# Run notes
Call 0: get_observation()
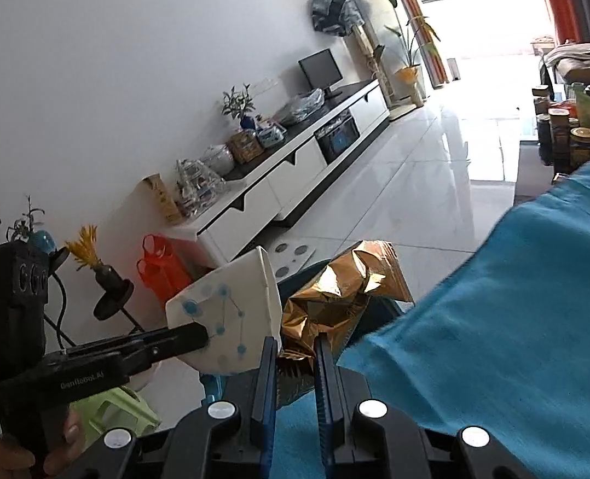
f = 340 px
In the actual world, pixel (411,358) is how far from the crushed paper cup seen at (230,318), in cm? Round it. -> 12 cm
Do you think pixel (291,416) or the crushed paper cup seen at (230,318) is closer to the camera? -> pixel (291,416)
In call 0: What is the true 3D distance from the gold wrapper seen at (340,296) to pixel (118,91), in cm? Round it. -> 187 cm
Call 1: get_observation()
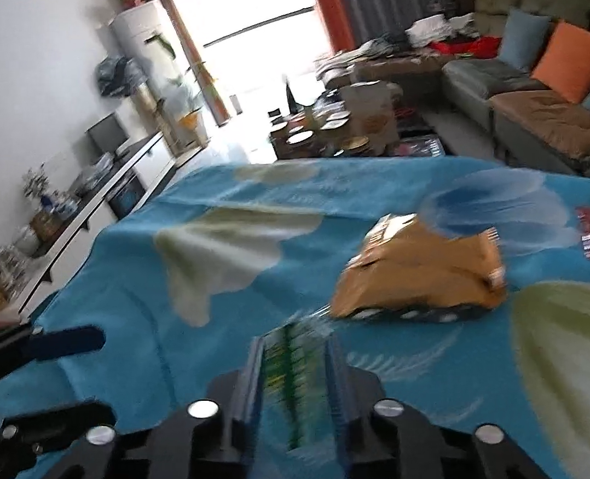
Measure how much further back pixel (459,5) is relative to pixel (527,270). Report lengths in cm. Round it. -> 215 cm
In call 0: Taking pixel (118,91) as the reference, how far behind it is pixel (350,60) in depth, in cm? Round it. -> 135 cm
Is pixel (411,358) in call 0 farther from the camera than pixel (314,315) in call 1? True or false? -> false
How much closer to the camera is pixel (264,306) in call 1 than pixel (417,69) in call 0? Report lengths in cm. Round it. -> 255 cm
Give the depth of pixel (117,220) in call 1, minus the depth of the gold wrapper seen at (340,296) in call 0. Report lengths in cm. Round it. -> 197 cm
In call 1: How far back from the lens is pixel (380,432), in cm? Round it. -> 7 cm
